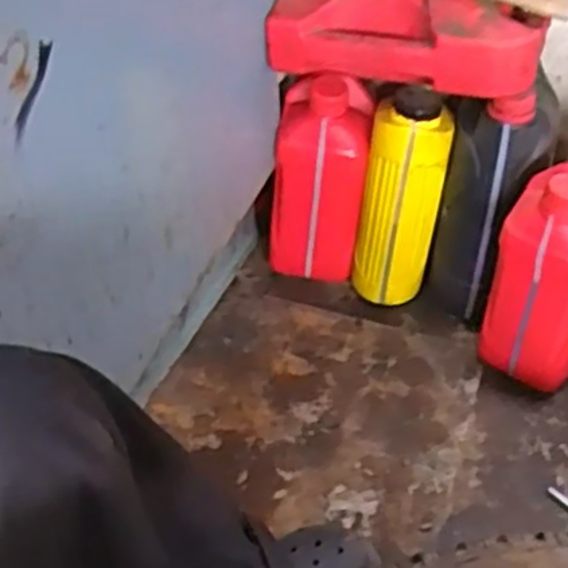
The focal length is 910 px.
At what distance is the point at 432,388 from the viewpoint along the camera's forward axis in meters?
1.079

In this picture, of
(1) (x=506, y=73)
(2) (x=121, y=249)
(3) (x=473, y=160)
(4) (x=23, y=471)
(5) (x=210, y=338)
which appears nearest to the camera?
(4) (x=23, y=471)

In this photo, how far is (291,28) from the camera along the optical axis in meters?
0.951

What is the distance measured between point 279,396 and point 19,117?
1.820 ft

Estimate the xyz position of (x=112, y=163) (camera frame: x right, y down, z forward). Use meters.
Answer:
(-0.133, -0.094, 0.732)

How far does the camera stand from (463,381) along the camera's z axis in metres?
1.089

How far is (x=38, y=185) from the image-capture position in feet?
2.100

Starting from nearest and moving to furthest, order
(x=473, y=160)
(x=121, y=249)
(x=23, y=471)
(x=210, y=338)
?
1. (x=23, y=471)
2. (x=121, y=249)
3. (x=473, y=160)
4. (x=210, y=338)

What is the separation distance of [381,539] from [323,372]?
236 millimetres

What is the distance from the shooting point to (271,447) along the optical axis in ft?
3.366

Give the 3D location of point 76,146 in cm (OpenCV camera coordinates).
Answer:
(-14.8, -9.9, 67.2)

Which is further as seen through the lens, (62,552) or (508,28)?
(508,28)

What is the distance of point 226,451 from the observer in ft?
3.362

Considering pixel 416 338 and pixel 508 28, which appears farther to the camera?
pixel 416 338

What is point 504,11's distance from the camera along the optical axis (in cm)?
95.4

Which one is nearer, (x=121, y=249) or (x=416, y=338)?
(x=121, y=249)

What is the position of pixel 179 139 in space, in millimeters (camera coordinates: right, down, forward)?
(-95, -133, 858)

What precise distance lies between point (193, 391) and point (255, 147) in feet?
0.962

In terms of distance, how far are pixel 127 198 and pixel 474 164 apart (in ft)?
1.421

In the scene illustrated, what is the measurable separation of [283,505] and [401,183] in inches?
15.35

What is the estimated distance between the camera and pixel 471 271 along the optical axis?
1109 mm

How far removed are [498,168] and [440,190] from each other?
91 millimetres

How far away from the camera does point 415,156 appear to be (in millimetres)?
1028
